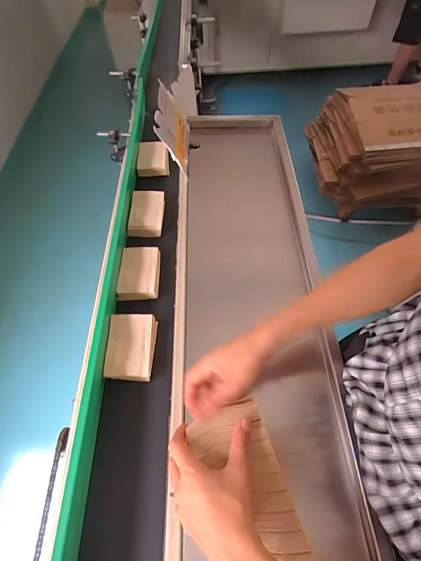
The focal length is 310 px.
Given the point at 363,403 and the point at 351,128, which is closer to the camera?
the point at 363,403

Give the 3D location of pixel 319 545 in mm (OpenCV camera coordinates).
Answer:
(200, 487, 585)

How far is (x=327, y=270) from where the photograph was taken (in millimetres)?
1772

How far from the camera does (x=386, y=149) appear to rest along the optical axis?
1.462 meters

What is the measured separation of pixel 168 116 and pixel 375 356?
2.185 feet

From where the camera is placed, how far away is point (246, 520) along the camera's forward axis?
30.3 cm

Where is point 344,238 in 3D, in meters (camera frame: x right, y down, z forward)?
(0.756, -0.237, 1.773)

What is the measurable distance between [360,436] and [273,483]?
114 mm

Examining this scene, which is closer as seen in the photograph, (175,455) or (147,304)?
(175,455)

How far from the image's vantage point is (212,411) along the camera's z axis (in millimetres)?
404

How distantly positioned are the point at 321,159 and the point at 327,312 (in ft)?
5.436

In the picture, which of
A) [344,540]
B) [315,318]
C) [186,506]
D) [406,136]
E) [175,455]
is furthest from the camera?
[406,136]

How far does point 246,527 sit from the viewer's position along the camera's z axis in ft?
0.976

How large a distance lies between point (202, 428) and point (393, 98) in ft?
6.284

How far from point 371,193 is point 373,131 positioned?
29.9 cm

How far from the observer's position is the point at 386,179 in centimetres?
153.8

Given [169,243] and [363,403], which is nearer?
[363,403]

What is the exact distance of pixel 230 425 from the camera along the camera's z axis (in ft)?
1.306

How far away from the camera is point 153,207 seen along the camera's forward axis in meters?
0.675

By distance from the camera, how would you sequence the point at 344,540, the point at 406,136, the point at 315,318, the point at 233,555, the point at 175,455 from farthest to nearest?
1. the point at 406,136
2. the point at 344,540
3. the point at 315,318
4. the point at 175,455
5. the point at 233,555

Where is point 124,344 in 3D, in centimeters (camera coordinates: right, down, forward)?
(-13.7, 10.2, 49.8)

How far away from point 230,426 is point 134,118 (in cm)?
92.1

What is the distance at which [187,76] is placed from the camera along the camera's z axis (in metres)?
0.886
